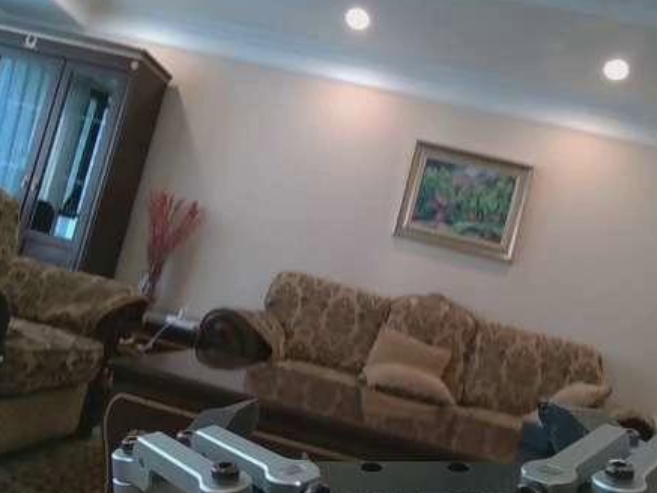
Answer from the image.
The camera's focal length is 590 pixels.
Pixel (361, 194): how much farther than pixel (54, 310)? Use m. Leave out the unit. 1.55
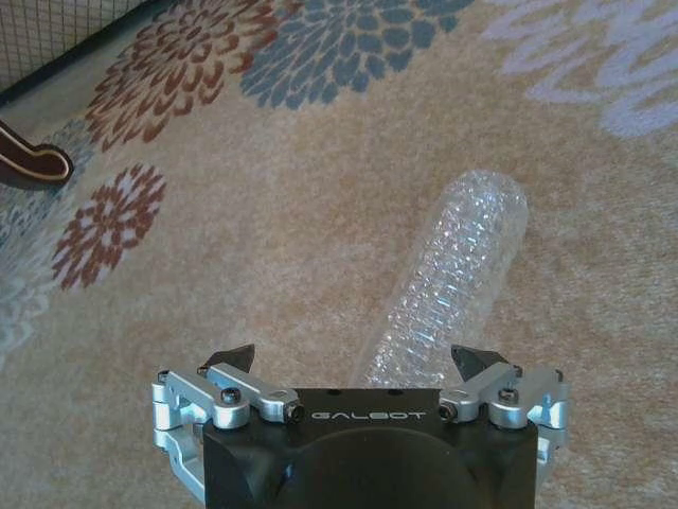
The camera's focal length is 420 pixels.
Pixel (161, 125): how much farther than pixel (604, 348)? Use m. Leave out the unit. 0.44
